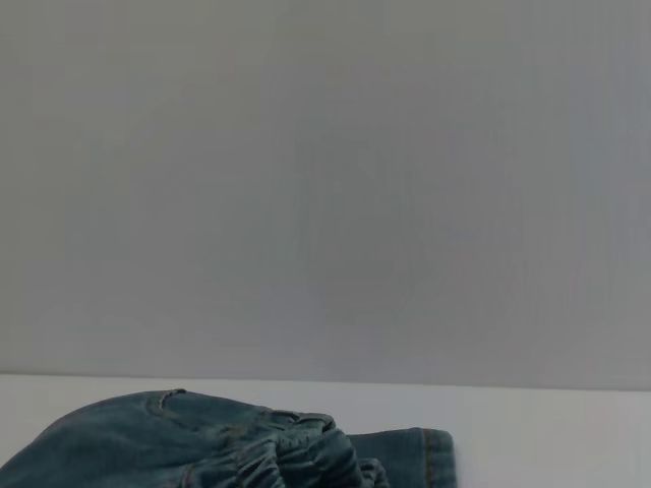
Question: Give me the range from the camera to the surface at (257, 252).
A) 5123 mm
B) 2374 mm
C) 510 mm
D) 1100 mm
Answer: C

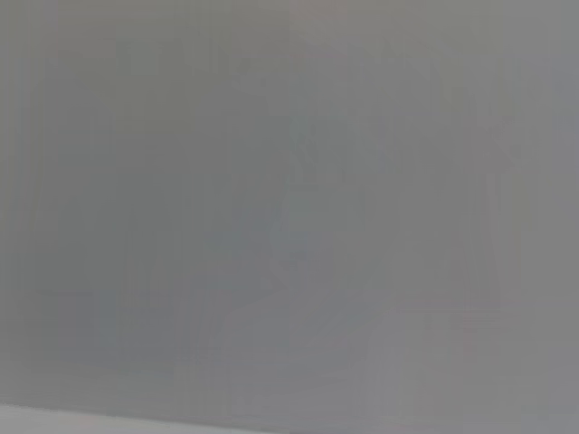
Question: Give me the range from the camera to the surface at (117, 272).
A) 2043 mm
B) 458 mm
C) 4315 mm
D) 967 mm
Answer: B

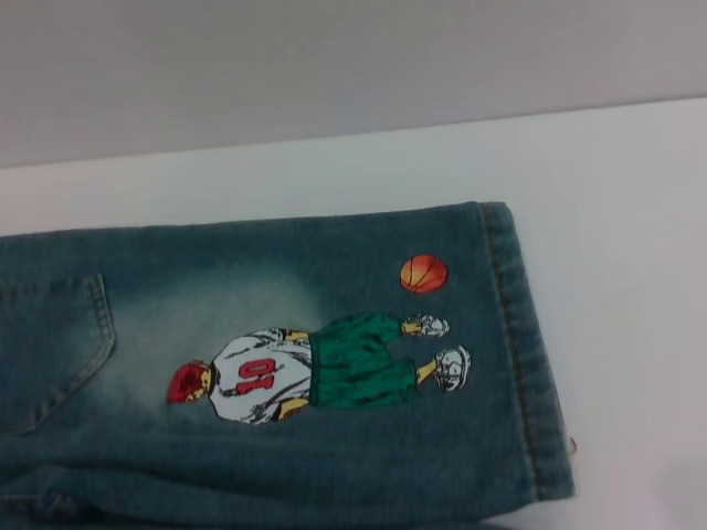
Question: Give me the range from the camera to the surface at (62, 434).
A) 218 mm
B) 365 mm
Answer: B

